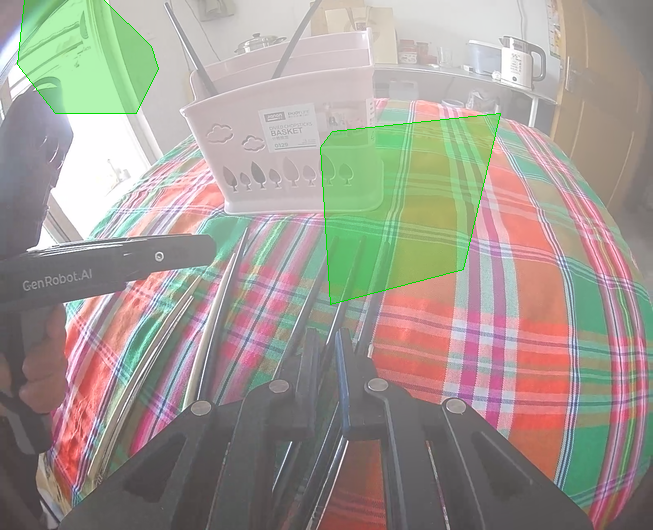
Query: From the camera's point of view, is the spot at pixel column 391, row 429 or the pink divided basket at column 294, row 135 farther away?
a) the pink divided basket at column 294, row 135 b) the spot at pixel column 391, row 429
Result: a) the pink divided basket at column 294, row 135
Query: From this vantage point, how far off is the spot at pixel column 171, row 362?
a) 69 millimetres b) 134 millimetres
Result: b) 134 millimetres
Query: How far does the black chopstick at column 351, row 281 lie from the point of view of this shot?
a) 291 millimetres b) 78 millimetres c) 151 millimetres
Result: c) 151 millimetres
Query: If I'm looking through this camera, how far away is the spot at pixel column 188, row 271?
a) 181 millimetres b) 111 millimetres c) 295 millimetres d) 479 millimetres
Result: a) 181 millimetres
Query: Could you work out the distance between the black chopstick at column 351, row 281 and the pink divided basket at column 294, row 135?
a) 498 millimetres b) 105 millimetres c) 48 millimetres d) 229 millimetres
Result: b) 105 millimetres
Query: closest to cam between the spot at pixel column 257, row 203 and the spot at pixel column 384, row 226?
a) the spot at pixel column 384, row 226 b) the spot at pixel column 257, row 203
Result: a) the spot at pixel column 384, row 226
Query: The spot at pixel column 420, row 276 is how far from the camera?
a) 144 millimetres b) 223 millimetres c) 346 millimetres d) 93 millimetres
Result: a) 144 millimetres
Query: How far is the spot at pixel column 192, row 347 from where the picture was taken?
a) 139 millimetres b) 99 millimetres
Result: a) 139 millimetres
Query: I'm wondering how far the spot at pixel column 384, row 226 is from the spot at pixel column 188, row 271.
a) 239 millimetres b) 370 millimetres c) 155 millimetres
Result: c) 155 millimetres
